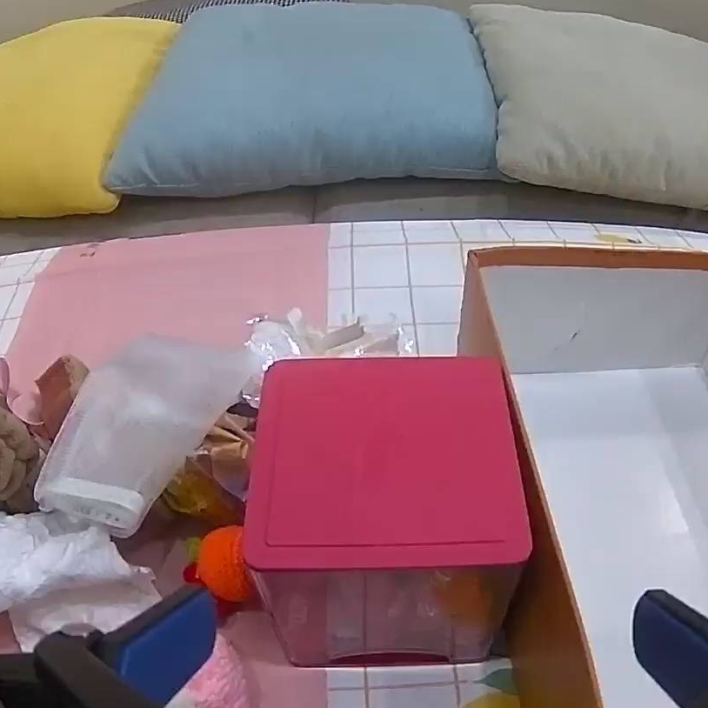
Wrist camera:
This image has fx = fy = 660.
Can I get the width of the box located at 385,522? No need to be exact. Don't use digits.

Twelve centimetres.

